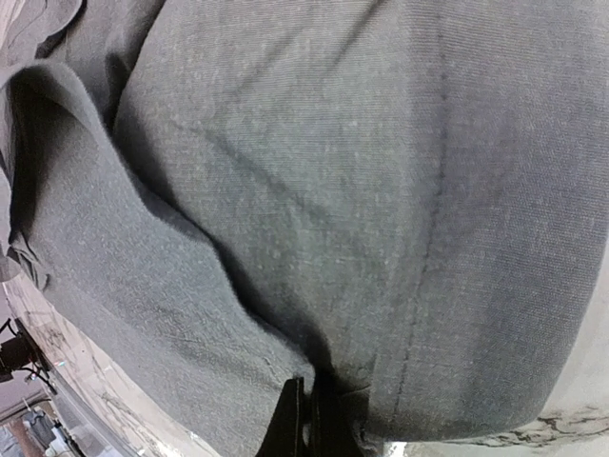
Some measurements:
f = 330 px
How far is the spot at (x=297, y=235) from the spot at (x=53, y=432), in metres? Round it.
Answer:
1.70
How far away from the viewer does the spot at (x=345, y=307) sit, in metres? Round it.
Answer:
0.08
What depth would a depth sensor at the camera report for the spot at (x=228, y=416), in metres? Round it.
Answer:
0.12
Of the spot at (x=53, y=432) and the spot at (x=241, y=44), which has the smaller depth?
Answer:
spot at (x=241, y=44)
